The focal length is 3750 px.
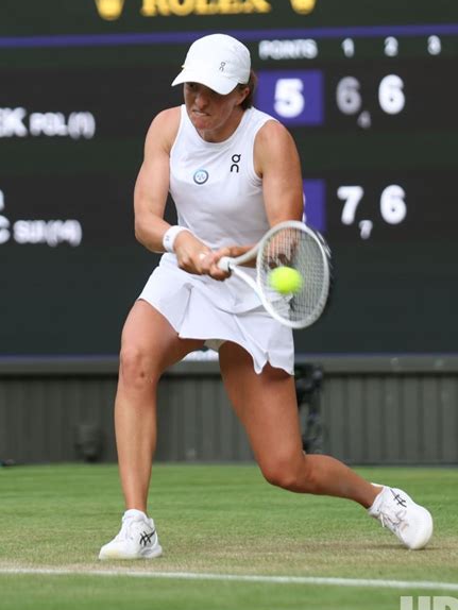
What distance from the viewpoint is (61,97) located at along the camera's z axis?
962 inches

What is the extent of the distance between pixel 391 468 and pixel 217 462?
4.03ft

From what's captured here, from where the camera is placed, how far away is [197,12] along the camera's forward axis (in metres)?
24.3

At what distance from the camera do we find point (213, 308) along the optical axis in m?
13.2

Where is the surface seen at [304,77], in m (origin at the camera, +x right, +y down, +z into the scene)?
(0.48, -1.45, 23.86)

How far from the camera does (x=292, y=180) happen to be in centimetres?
1303

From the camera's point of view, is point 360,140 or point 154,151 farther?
point 360,140

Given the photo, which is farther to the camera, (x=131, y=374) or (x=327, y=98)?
(x=327, y=98)

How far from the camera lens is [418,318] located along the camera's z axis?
78.1 feet

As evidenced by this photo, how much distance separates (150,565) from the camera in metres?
12.3

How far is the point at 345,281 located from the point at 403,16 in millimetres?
1717

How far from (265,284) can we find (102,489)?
8.70m

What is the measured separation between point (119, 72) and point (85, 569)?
12.5 metres

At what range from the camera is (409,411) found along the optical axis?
80.1 feet

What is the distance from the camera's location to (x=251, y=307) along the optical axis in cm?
1324

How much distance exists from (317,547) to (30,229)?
1099 centimetres

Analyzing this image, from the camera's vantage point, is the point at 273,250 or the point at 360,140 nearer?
the point at 273,250

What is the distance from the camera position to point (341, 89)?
23798 millimetres

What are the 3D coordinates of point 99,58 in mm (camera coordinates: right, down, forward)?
(-845, -1603, 24441)

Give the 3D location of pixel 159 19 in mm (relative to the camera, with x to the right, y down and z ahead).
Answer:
(-449, -1855, 24394)

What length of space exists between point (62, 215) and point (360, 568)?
12.5m
